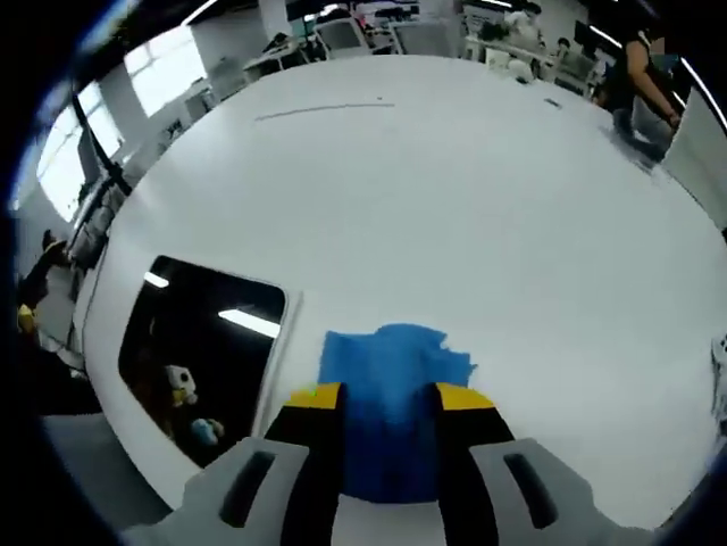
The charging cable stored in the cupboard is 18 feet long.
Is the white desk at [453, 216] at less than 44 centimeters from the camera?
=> yes
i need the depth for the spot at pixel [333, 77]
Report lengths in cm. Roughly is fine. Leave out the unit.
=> 46
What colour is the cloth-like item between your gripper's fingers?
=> It is blue.
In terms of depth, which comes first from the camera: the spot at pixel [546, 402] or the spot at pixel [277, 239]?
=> spot at pixel [546, 402]
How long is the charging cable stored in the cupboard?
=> The charging cable is 18 feet long.
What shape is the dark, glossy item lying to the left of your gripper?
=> Rectangular with rounded corners
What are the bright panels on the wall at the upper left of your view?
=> Windows
